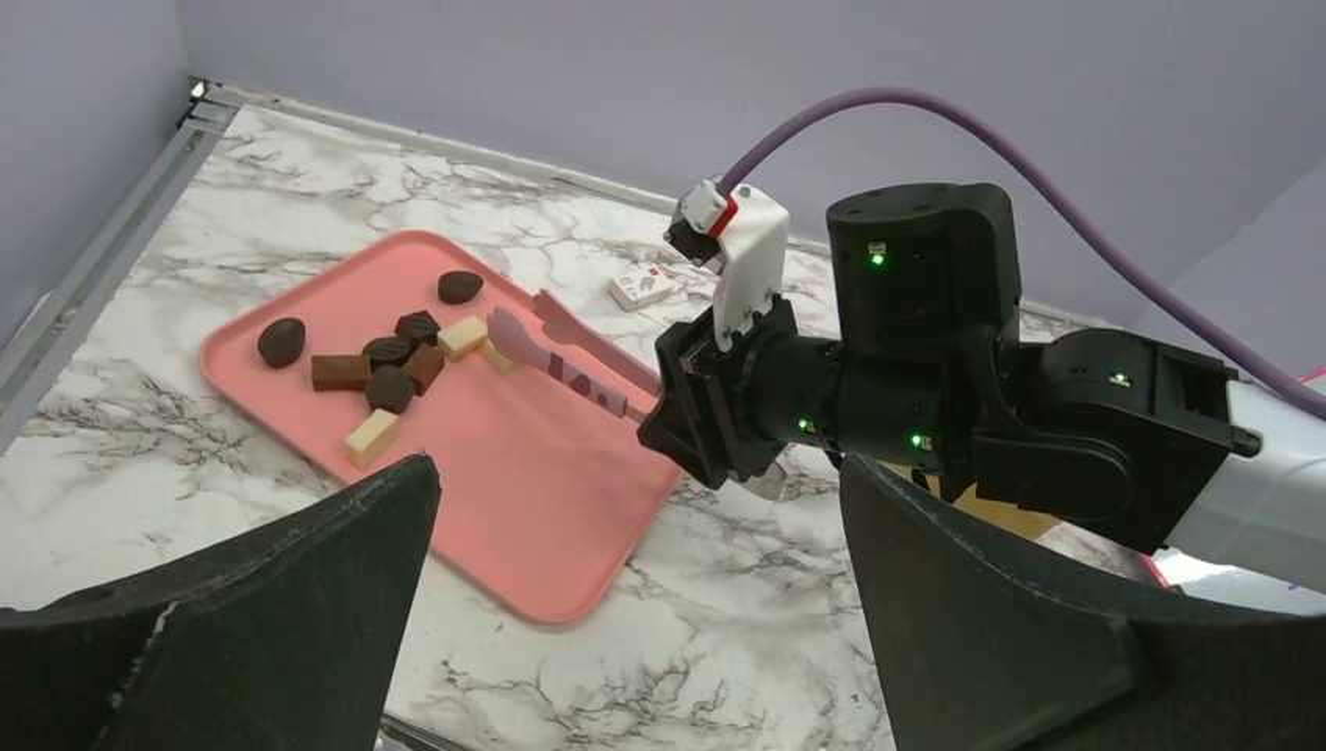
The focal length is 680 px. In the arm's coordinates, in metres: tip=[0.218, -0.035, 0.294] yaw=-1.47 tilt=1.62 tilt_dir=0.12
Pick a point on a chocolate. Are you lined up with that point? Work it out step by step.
Chocolate: pixel (283, 335)
Where the gripper would land, going straight down: below the image
Offset right in the image ~ -0.168 m
Offset up in the image ~ 0.243 m
Image right, in the arm's axes = (cos(yaw), sin(yaw)) = (cos(-1.47), sin(-1.47)) = (0.101, -0.995)
Image up, in the arm's axes = (-sin(yaw), cos(yaw)) = (0.995, 0.101)
Move = offset right * image right + offset up * image up = -0.168 * (0.101, -0.995) + 0.243 * (0.995, 0.101) = (0.225, 0.192) m
Target = tip + move = (0.218, -0.035) + (0.225, 0.192) = (0.443, 0.157) m
Length of the move = sqrt(0.225**2 + 0.192**2) = 0.296 m
Lined up (within 0.02 m)? 0.296 >= 0.02, so no
